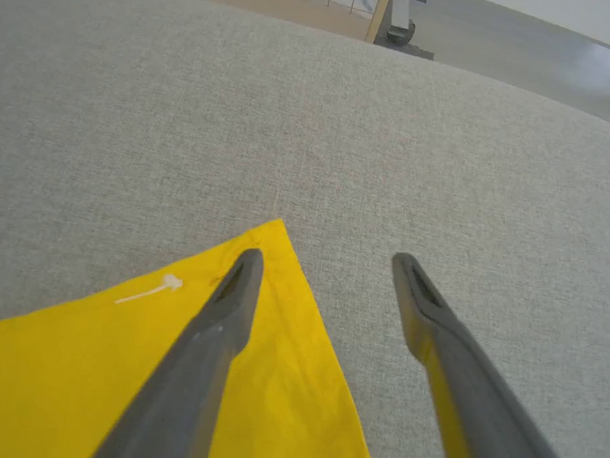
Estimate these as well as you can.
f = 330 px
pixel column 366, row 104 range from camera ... 0.230m.
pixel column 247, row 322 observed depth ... 0.090m.
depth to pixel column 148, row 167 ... 0.182m.
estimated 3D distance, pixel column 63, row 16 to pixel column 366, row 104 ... 0.214m.
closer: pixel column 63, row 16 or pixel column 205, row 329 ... Pixel column 205, row 329.
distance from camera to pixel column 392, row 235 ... 0.191m.
